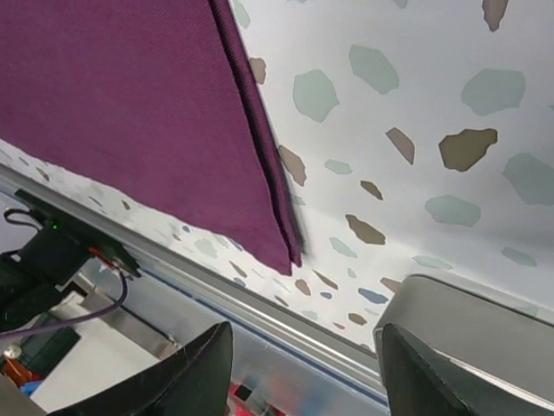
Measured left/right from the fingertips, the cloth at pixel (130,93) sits 0.079 m to the left.
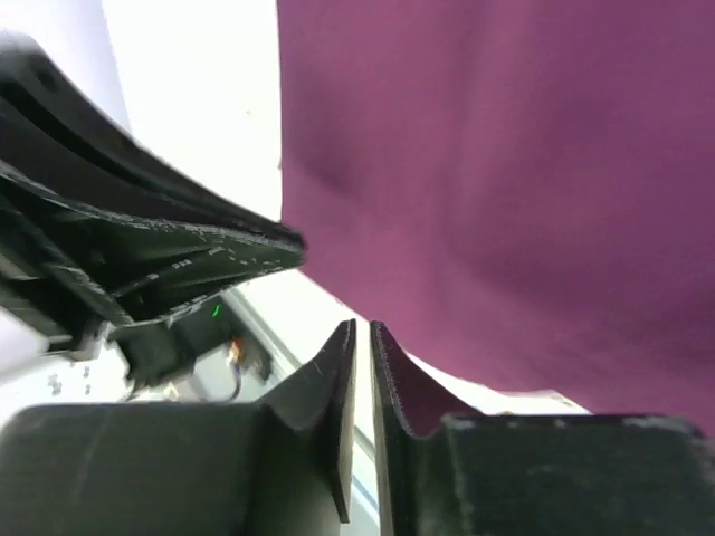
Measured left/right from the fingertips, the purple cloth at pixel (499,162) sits 0.047 m to the right.
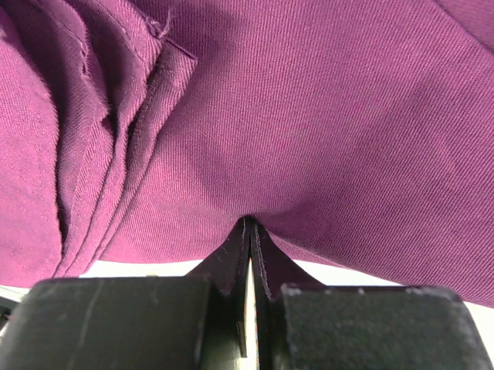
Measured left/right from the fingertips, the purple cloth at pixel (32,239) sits 0.114 m to the left.
